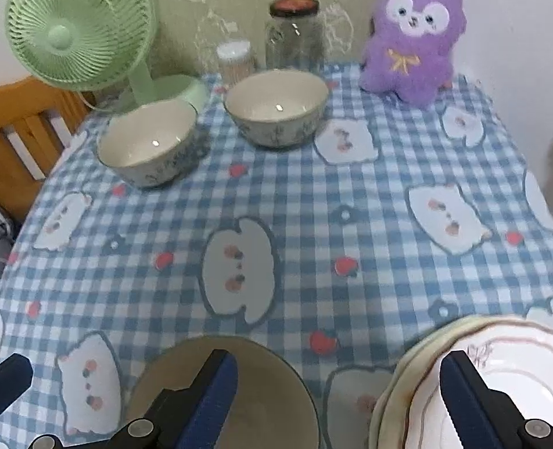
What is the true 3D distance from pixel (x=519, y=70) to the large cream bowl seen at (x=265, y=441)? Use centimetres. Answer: ~71.8 centimetres
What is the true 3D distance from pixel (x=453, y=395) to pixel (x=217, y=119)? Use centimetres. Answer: ~49.0 centimetres
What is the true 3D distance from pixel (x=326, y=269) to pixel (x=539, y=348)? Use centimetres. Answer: ~20.4 centimetres
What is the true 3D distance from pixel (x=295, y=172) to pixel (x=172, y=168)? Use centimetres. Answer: ~14.4 centimetres
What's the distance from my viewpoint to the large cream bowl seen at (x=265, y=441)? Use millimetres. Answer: ~199 millimetres
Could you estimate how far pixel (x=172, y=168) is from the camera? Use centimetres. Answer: ~39.5 centimetres
